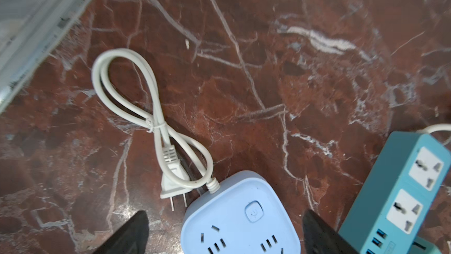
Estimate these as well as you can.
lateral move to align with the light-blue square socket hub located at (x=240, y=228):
1.5 centimetres to the right
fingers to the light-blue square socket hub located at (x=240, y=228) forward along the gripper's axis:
4.4 centimetres
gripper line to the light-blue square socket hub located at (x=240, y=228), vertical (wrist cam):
7.1 centimetres down
